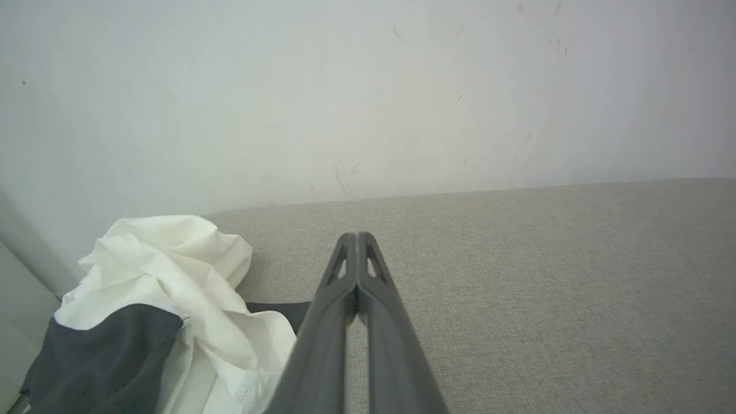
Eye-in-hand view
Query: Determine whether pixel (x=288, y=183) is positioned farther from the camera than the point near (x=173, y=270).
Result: Yep
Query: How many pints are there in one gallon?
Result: Eight pints
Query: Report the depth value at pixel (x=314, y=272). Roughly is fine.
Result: About 31 cm
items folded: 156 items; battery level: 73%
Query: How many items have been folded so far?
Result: So far, 156 items have been folded.
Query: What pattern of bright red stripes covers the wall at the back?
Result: No red stripes; it's plain and pale with a few scuffs.
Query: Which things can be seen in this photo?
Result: A gripper, a crumpled white and dark cloth, a grey textured surface and a pale wall are in view.
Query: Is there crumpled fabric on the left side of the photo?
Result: Yes, there is.
